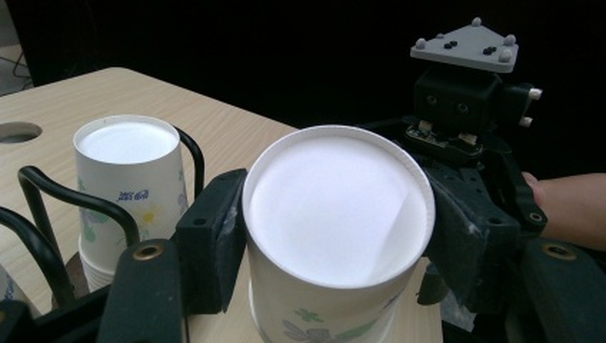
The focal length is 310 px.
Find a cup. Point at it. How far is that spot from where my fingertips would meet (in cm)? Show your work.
Where the fingertips would meet: pixel (329, 192), depth ≈ 11.4 cm
Cup: pixel (339, 210), depth ≈ 8.5 cm
Forward = object depth - fingertip depth = 8.5 - 11.4 = -2.9 cm
Right of the fingertips ≈ 0.0 cm
Down from the fingertips ≈ 0.3 cm
Distance = √(forward² + right² + down²) = √((-2.9)² + 0.0² + 0.3²) = 2.9 cm
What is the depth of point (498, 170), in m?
0.18
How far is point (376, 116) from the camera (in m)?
0.92
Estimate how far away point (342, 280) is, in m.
0.07
